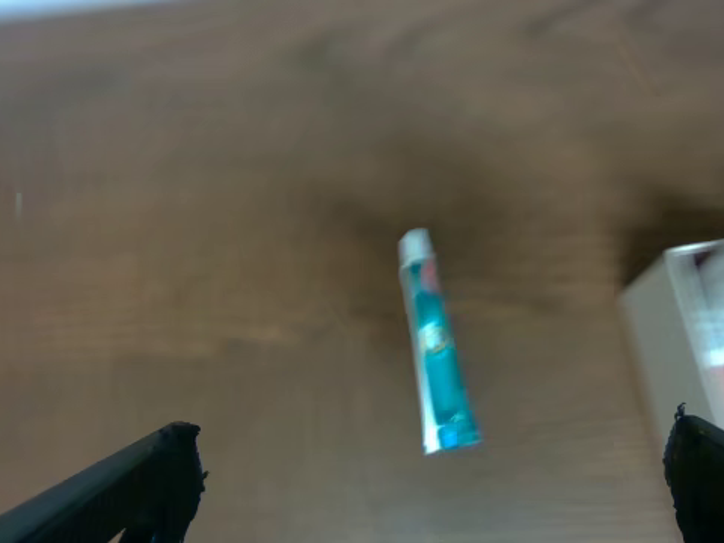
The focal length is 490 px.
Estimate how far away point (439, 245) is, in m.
0.362
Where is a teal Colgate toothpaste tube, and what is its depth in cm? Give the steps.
Position in the image: (448, 424)
Opposite edges: (422, 230), (452, 446)
Size in the image = sqrt((452 - 422)^2 + (446 - 230)^2) = 218 px
Real size: about 14.8 cm
Depth = focal length * real size / size in the image = 490 * 14.8 / 218 = 33.3 cm
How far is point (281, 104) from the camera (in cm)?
40.8
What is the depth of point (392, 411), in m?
0.324
